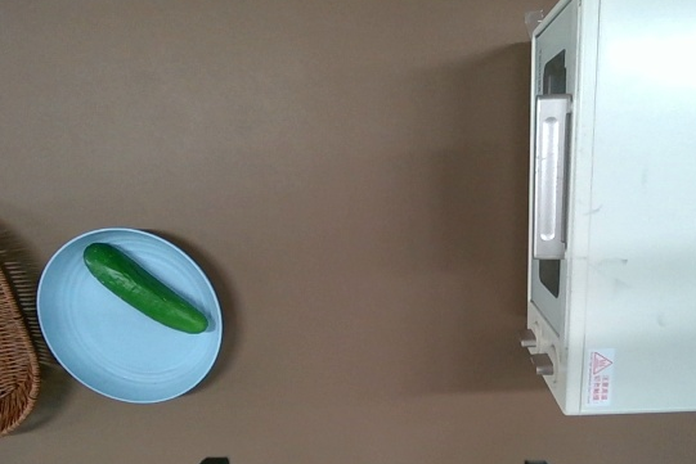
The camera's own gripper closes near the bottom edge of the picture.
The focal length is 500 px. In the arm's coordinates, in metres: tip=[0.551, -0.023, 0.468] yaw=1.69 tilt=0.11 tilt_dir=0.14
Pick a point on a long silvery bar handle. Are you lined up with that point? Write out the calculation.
Long silvery bar handle: pixel (549, 176)
Spot straight below the gripper: (409, 245)
Error right in the image ≈ 0.120 m
Error up in the image ≈ 0.082 m
Image right, in the arm's axes = (cos(yaw), sin(yaw)) = (cos(1.69), sin(1.69)) = (-0.119, 0.993)
Image up, in the arm's axes = (-sin(yaw), cos(yaw)) = (-0.993, -0.119)
Move = error right × image right + error up × image up = 0.120 × (-0.119, 0.993) + 0.082 × (-0.993, -0.119) = (-0.096, 0.109) m
Goal = tip + move = (0.551, -0.023) + (-0.096, 0.109) = (0.455, 0.086) m
Length of the move = √((-0.096)² + 0.109²) = 0.145 m
Lined up (within 0.02 m)? 0.145 ≥ 0.02, so no
